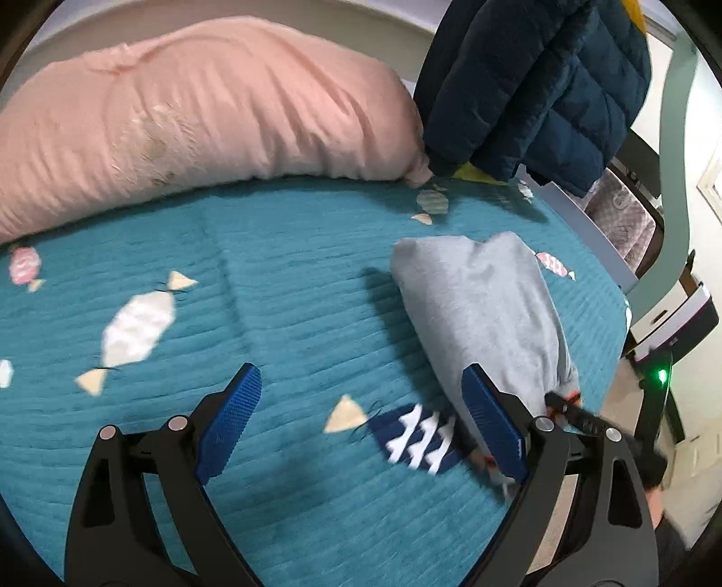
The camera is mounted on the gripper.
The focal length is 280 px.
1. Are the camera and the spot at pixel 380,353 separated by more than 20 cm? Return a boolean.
true
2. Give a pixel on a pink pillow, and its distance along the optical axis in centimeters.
203,104, 21.2 cm
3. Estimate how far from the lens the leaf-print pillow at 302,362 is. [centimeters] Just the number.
not in view
